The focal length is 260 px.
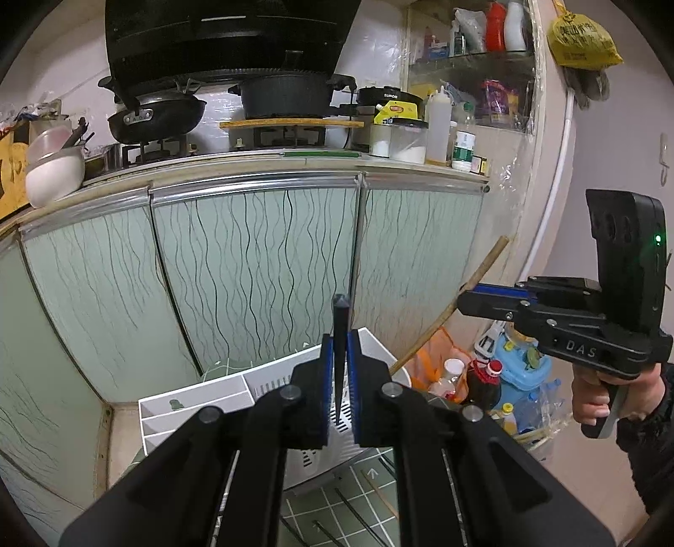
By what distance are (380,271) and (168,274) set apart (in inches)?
20.52

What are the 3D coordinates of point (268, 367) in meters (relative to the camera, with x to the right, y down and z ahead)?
(-0.063, 0.080, 0.222)

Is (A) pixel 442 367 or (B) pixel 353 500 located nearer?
(B) pixel 353 500

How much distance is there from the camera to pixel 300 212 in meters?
0.535

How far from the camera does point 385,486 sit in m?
0.263

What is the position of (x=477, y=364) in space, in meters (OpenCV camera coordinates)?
(0.405, 0.244, 0.646)

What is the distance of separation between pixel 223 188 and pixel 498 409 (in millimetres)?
937

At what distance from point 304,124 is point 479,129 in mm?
552

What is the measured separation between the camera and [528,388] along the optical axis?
2.098 feet

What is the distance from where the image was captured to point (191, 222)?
0.457m

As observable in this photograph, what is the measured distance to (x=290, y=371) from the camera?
24.0 cm

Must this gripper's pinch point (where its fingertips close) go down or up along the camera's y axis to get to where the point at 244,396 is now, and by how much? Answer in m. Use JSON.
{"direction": "down", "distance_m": 0.061}

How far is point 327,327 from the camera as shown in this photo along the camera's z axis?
727 mm

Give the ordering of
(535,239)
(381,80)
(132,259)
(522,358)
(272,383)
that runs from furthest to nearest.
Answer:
(381,80) > (522,358) > (535,239) > (132,259) > (272,383)

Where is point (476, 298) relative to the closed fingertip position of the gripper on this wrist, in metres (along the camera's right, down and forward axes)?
(0.098, -0.022, 0.033)

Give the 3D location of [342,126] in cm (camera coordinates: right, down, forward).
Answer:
(1.6, -43.7, 64.5)

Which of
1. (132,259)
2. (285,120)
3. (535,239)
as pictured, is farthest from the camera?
(535,239)

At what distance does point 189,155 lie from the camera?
0.502 meters

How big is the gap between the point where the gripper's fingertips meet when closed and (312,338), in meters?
0.616

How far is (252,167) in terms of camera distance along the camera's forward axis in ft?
1.487

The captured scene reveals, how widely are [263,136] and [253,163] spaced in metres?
0.337

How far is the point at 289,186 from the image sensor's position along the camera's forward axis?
49.8 centimetres

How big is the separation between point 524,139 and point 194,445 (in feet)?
2.757

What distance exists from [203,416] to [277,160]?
49.6 cm

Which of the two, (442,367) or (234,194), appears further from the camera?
(442,367)

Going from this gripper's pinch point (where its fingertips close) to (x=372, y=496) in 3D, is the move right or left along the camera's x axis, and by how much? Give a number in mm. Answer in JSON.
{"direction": "right", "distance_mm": 47}

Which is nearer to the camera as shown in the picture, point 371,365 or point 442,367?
point 371,365
